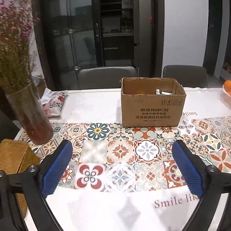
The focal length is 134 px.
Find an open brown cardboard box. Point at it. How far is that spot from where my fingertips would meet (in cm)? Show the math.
Where the fingertips would meet: at (121, 139), depth ~ 13.1 cm
Open brown cardboard box: at (153, 107), depth ~ 46.5 cm
Forward = object depth - fingertip depth = 46.5 - 13.1 = 33.4 cm
Right of the fingertips ~ 11.0 cm
Down from the fingertips ~ -2.6 cm
Straight-line distance = sqrt(forward**2 + right**2 + down**2) = sqrt(33.4**2 + 11.0**2 + (-2.6)**2) = 35.3 cm
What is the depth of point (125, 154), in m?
0.43
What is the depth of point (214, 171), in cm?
6.4
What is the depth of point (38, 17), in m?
1.15
